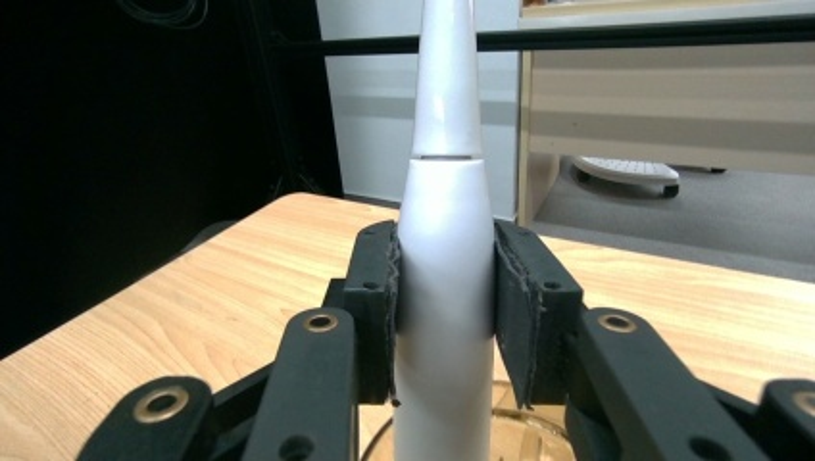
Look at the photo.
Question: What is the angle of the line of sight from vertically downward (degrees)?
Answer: 61

